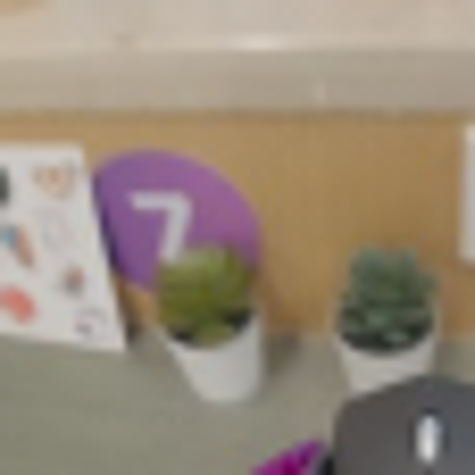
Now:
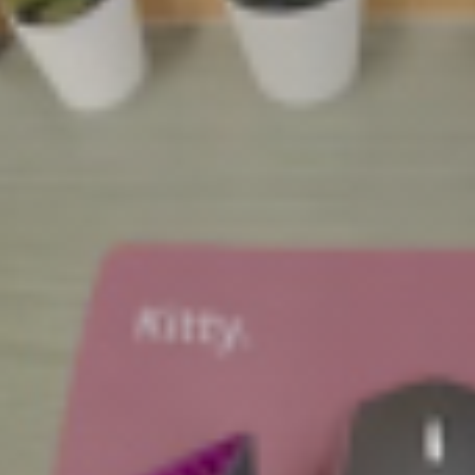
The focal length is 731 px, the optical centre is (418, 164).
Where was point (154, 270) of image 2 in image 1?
out of view
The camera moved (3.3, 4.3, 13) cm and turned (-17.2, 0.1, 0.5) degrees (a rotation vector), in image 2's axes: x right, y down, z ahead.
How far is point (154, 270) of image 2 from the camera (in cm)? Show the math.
Same point in image 1: out of view, so can't triangulate
Depth by eye ≈ 27.3 cm
